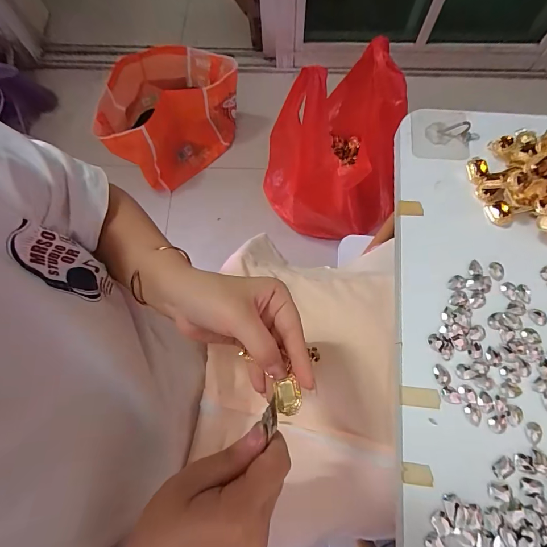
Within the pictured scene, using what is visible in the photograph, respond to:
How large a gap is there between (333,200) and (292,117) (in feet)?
0.613

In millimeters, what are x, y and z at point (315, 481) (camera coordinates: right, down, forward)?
(42, 209, 338)

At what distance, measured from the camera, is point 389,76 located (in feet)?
1.884

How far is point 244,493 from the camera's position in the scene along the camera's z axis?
0.199m

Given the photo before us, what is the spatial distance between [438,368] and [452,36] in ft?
3.405

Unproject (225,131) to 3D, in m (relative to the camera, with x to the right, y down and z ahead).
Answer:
(-0.138, -0.408, 0.968)

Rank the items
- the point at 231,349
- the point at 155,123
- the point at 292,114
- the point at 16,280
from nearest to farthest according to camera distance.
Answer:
the point at 16,280 → the point at 231,349 → the point at 292,114 → the point at 155,123

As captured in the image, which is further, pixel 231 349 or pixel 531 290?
pixel 231 349

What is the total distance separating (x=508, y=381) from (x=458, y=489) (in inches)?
3.84

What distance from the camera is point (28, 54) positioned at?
3.354ft

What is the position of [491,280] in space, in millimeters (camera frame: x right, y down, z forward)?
(201, 6, 311)

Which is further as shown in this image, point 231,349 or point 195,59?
point 195,59

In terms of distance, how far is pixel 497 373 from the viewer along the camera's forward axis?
288mm

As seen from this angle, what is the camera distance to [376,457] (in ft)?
1.058

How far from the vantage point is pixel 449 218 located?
328 mm

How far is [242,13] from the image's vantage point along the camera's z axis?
101.2 cm

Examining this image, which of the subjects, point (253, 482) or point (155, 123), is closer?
point (253, 482)

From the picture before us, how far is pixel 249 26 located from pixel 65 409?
46.35 inches

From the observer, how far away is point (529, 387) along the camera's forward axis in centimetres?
28.5

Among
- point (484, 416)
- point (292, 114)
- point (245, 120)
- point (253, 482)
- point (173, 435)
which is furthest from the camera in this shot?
point (245, 120)

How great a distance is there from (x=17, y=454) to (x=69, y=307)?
0.100 m

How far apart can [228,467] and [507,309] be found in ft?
0.889

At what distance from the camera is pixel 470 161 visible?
34.1cm
